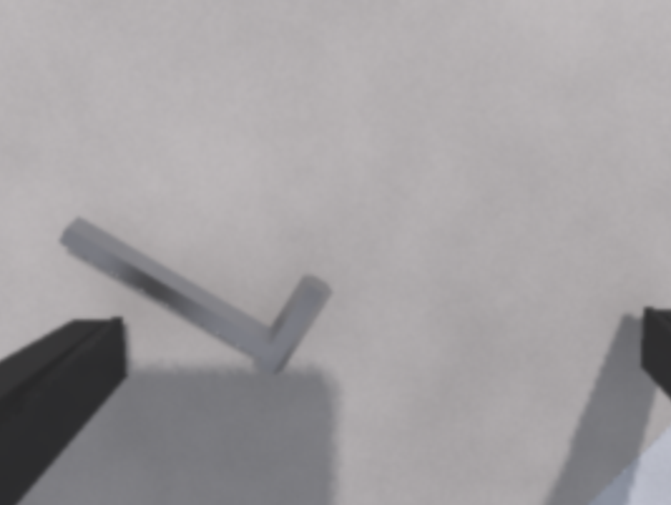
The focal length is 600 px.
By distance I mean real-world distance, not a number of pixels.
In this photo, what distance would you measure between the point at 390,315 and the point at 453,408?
24 millimetres

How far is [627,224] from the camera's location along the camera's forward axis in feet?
0.375

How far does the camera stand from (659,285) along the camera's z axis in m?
0.117

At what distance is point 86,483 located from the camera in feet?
0.457

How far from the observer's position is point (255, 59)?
11.1 cm

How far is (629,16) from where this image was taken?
10.3 cm

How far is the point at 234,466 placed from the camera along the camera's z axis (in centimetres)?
13.6

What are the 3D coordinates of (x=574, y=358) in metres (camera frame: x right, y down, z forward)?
(0.049, 0.021, 0.123)

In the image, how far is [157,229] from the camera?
12.2cm

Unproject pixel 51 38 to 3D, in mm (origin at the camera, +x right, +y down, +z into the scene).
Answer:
(-52, -40, 114)

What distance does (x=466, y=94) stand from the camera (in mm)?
110

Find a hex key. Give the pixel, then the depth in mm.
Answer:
(204, 302), 120 mm
